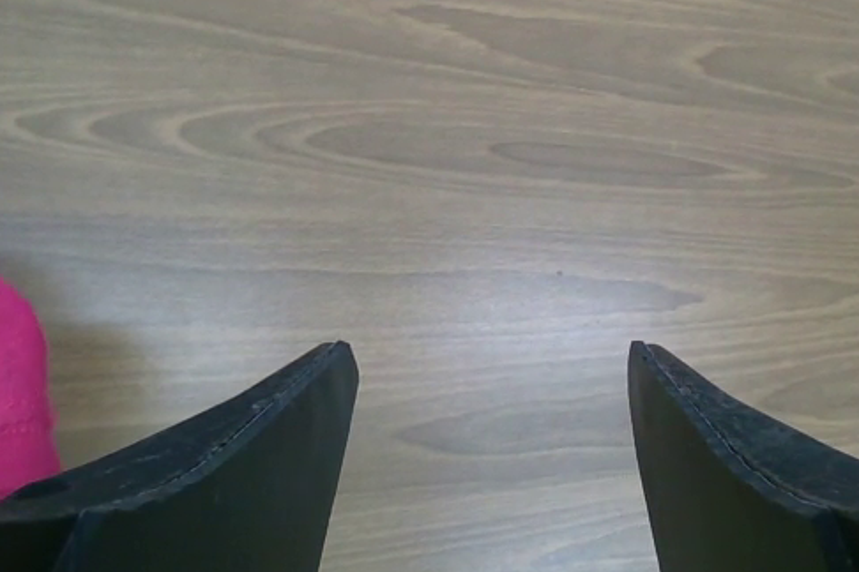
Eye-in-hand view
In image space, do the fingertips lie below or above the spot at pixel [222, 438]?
above

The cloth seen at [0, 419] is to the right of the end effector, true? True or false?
false

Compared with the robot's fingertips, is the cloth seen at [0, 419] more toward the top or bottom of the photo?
bottom

